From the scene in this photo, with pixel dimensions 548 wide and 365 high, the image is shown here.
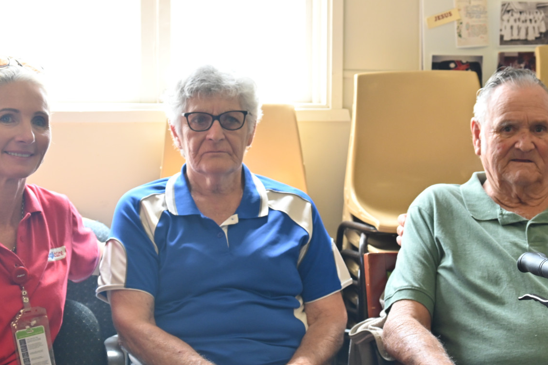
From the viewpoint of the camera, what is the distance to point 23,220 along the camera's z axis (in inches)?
73.4

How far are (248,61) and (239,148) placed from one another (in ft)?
3.96

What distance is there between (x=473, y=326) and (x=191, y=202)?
84 centimetres

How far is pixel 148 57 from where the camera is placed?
3.06 metres

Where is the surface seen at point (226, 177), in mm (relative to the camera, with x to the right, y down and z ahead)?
(-135, -14, 2068)

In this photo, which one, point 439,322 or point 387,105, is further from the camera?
point 387,105

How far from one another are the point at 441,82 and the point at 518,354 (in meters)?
1.52

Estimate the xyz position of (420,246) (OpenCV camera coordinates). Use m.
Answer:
(0.40, 0.17, 1.92)

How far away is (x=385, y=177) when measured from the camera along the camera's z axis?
2.88 metres

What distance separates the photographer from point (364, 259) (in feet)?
6.81

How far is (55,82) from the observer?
10.0 ft

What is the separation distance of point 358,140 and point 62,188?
119cm

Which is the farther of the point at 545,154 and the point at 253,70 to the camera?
the point at 253,70

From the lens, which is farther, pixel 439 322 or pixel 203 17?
pixel 203 17

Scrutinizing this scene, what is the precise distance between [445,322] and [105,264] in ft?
3.02

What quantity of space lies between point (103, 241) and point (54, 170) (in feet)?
2.32

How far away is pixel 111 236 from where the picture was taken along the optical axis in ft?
6.46

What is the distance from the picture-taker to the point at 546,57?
118 inches

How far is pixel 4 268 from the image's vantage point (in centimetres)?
177

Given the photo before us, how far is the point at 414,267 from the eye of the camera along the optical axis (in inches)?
74.1

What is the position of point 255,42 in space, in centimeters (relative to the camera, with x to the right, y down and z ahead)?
(-8, -61, 320)
